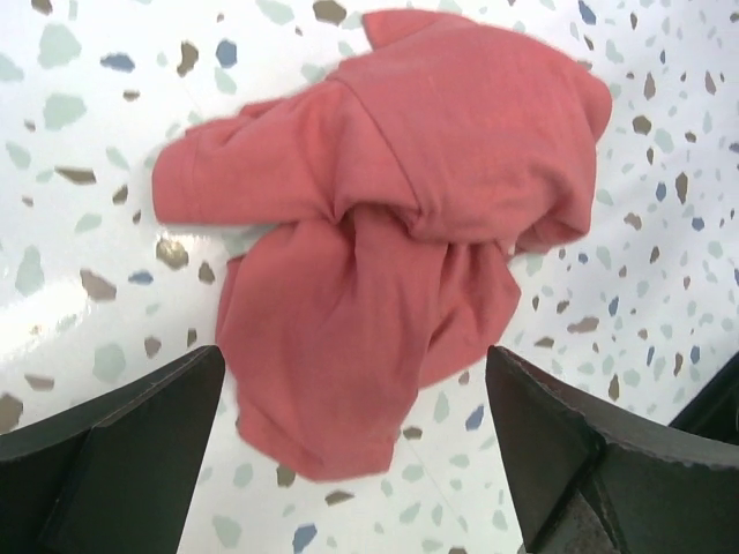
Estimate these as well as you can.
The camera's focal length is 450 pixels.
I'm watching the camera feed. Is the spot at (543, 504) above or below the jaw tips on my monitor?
In the shot, the spot at (543, 504) is below the jaw tips.
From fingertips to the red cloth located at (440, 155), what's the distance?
Looks like 109 mm.
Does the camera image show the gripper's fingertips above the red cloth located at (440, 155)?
No.
